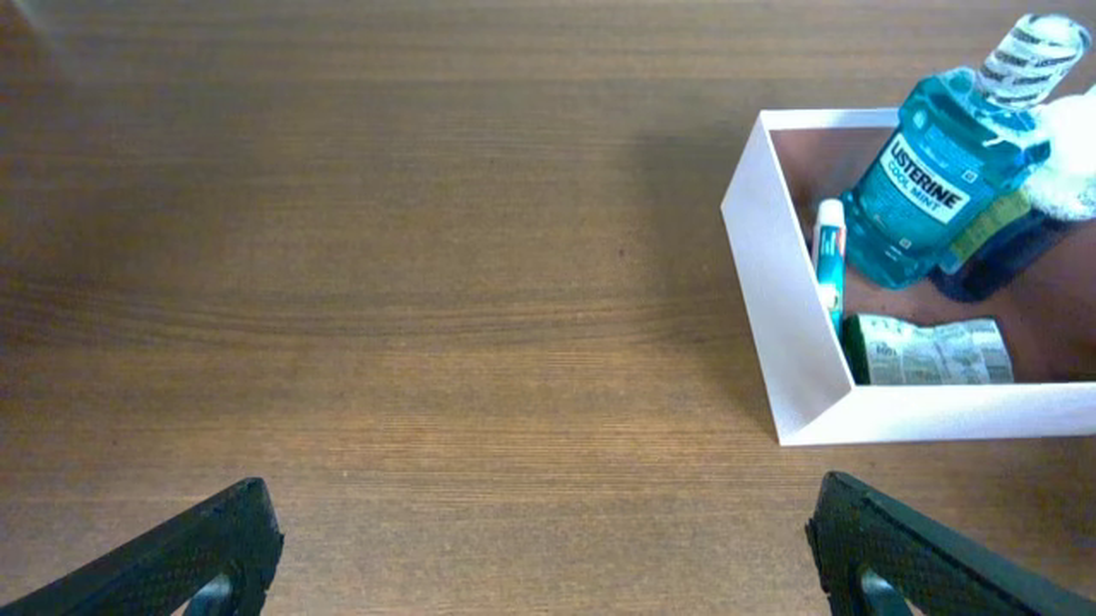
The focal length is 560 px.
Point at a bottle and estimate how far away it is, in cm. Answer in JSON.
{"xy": [964, 148], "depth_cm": 29.6}
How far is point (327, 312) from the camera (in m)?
0.380
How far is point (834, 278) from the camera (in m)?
0.366
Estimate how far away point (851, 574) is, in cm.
8.4
